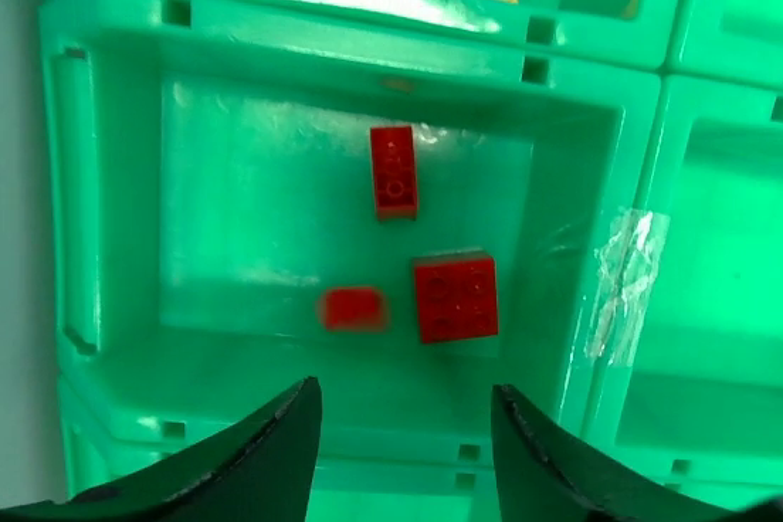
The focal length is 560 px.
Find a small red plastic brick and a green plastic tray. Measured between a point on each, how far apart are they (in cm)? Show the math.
Small red plastic brick: at (454, 284), depth: about 21.9 cm
Green plastic tray: at (212, 118), depth: about 20.8 cm
Difference across the image: about 11.1 cm
Depth difference = 21.9 - 20.8 = 1.1 cm
Total distance = sqrt(difference across the image^2 + depth difference^2) = sqrt(11.1^2 + 1.1^2) = 11.2 cm
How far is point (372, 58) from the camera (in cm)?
14.0
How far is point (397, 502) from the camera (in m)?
0.265
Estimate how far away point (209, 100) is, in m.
0.206
